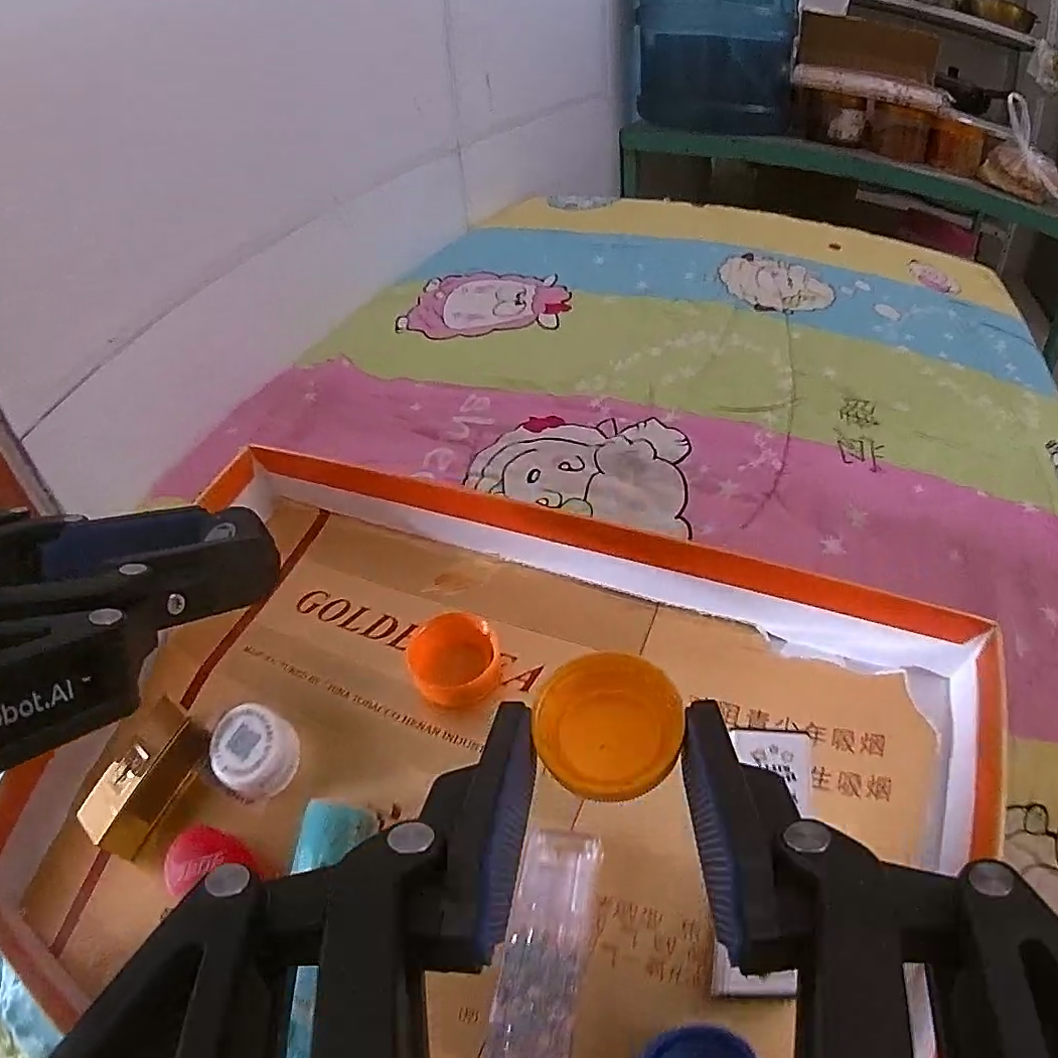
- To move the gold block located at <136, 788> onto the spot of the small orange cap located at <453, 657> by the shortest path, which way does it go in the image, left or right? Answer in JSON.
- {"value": "right"}
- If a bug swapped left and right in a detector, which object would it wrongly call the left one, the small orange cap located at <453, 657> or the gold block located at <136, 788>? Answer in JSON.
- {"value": "the small orange cap"}
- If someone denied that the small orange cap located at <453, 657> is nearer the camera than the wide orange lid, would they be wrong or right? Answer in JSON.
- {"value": "right"}
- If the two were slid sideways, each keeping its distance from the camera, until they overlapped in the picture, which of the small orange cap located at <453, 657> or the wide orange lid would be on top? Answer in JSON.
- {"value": "the wide orange lid"}
